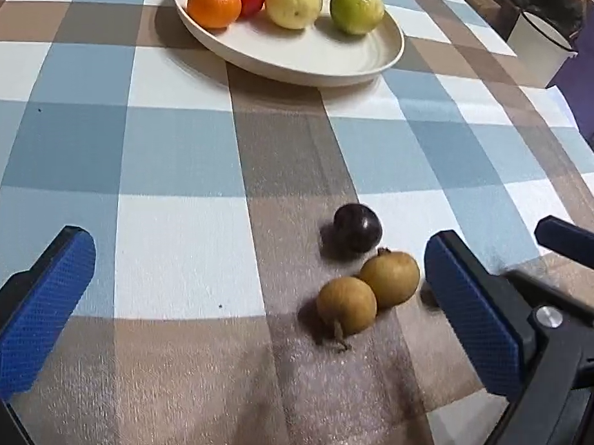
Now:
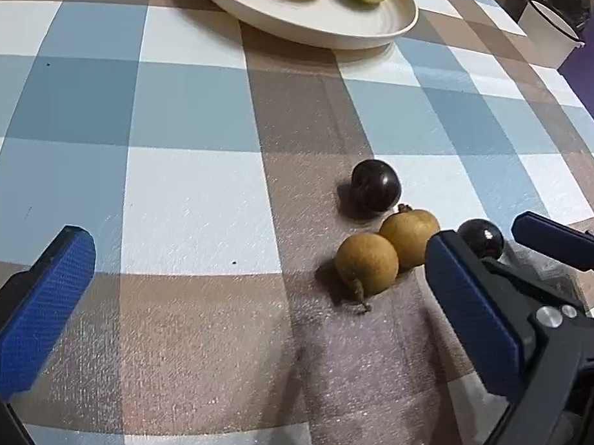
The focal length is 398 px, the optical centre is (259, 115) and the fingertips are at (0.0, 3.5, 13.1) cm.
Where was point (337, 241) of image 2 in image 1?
[318, 283]
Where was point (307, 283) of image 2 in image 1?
[290, 324]
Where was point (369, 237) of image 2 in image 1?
[348, 281]
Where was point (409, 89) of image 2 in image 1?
[394, 123]
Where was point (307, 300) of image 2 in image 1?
[289, 340]
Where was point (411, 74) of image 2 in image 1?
[396, 107]
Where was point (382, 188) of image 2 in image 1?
[362, 232]
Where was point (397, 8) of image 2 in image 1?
[384, 39]
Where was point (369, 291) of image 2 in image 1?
[348, 332]
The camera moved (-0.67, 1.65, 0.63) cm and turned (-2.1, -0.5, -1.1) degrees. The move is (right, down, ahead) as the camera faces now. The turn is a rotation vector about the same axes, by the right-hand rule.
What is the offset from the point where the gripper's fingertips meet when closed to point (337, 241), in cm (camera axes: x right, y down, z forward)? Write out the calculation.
Match in image 1: (318, 283)
Lens distortion: too large to triangulate
Depth ≈ 17.3 cm
Right of the camera ≈ 3.5 cm
Down from the camera ≈ 5.8 cm
Offset = (right, down, depth) - fingertips = (3.5, 5.8, 17.3) - (0.0, 3.5, 13.1) = (3.5, 2.3, 4.2) cm
Between the fingers? no
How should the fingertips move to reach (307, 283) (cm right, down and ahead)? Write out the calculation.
Match in image 1: (290, 324)
Lens distortion: too large to triangulate
Depth ≈ 15.6 cm
Right of the camera ≈ 2.0 cm
Down from the camera ≈ 7.1 cm
Offset = (right, down, depth) - fingertips = (2.0, 7.1, 15.6) - (0.0, 3.5, 13.1) = (2.0, 3.6, 2.5) cm
Between the fingers? no
